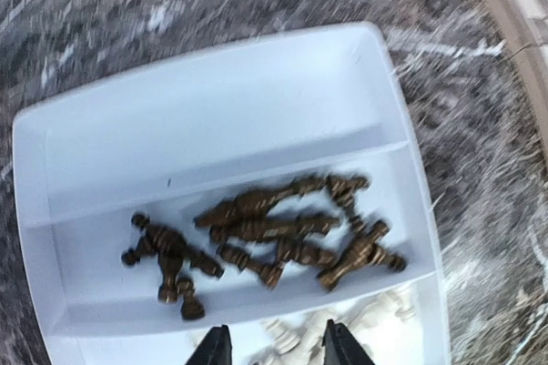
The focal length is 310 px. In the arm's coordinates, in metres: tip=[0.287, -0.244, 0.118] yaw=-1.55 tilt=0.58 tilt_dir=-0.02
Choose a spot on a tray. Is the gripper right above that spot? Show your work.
Tray: at (164, 139)
Where the gripper would land: (273, 286)
Error right in the image ≈ -0.074 m
Error up in the image ≈ 0.096 m
Image right, in the arm's axes = (cos(yaw), sin(yaw)) = (cos(-1.55), sin(-1.55)) = (0.021, -1.000)
Image up, in the arm's axes = (-sin(yaw), cos(yaw)) = (1.000, 0.021)
Move = error right × image right + error up × image up = -0.074 × (0.021, -1.000) + 0.096 × (1.000, 0.021) = (0.094, 0.076) m
Target = tip + move = (0.287, -0.244) + (0.094, 0.076) = (0.381, -0.168) m
Length of the move = √(0.094² + 0.076²) = 0.121 m
Lined up (within 0.02 m)? 0.121 ≥ 0.02, so no
